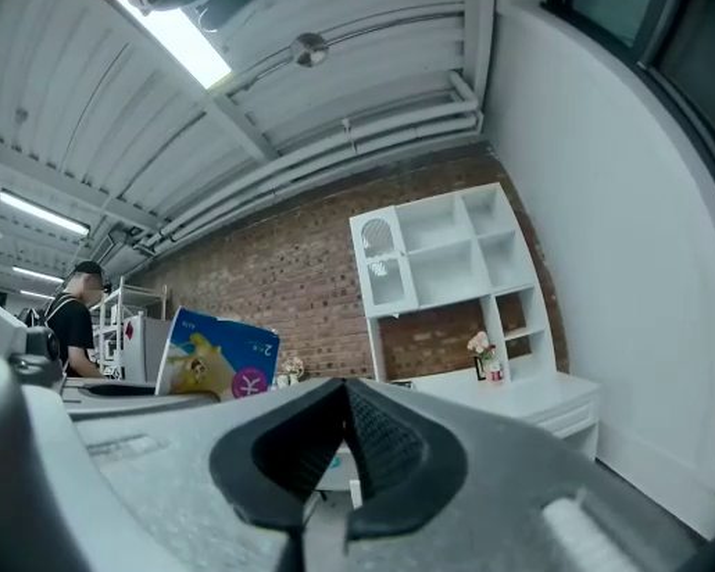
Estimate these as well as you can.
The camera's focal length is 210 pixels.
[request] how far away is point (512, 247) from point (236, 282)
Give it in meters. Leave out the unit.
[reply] 2.40
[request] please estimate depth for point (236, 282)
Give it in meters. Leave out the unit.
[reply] 1.96
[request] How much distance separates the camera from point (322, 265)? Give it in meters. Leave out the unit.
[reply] 1.74
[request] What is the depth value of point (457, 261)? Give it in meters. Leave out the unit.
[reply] 1.39
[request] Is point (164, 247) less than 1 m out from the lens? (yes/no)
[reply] no
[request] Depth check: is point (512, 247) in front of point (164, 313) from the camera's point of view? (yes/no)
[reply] yes
